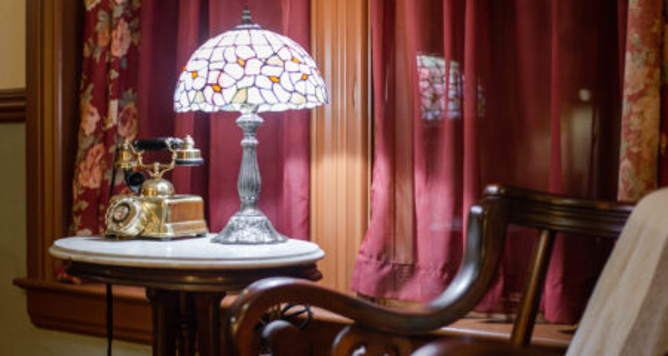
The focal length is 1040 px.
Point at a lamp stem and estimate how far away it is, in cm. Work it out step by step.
Location: (248, 195)
Opposite edges: (248, 244), (250, 113)
Apparent size = √((250 − 248)² + (244 − 113)²) = 131 px
Physical size ≈ 27.4 cm
Depth = focal length × physical size / apparent size = 1040 × 27.4 / 131 = 217.5 cm
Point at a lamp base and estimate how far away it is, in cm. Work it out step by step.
Location: (248, 230)
Opposite edges: (211, 241), (287, 238)
Apparent size = √((287 − 211)² + (241 − 238)²) = 76 px
Physical size ≈ 15.8 cm
Depth = focal length × physical size / apparent size = 1040 × 15.8 / 76 = 216.2 cm
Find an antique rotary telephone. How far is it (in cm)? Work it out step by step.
Location: (155, 193)
Opposite edges: (152, 238), (159, 138)
Apparent size = √((159 − 152)² + (238 − 138)²) = 100 px
Physical size ≈ 21.6 cm
Depth = focal length × physical size / apparent size = 1040 × 21.6 / 100 = 224.6 cm
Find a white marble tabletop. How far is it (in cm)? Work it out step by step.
Location: (186, 254)
Opposite edges: (49, 251), (322, 254)
Apparent size = √((322 − 49)² + (254 − 251)²) = 273 px
Physical size ≈ 54.1 cm
Depth = focal length × physical size / apparent size = 1040 × 54.1 / 273 = 206.1 cm
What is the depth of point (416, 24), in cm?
229.1
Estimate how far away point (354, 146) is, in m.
2.415
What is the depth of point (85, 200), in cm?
267.7
